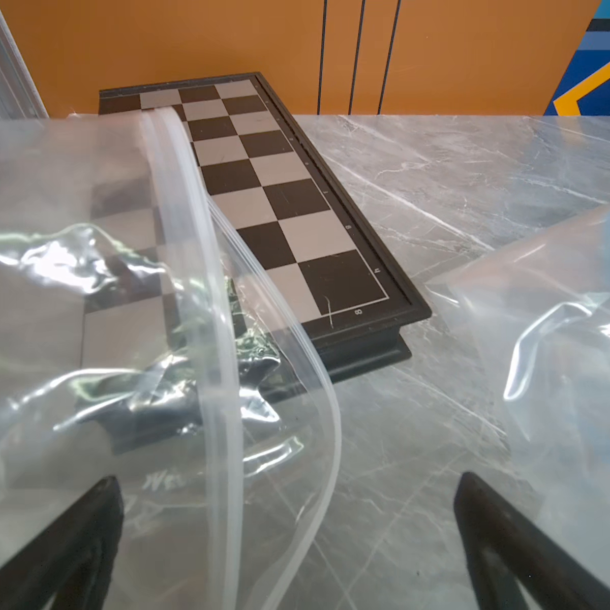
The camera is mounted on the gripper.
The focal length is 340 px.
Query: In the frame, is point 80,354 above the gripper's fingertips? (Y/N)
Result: Y.
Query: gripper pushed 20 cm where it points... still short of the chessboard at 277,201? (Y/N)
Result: N.
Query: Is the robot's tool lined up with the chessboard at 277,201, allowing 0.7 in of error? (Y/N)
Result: N.
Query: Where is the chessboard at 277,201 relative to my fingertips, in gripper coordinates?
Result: Left 0.9 cm, up 4.2 cm, forward 15.8 cm.
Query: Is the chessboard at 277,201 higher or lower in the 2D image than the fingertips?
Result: Higher.
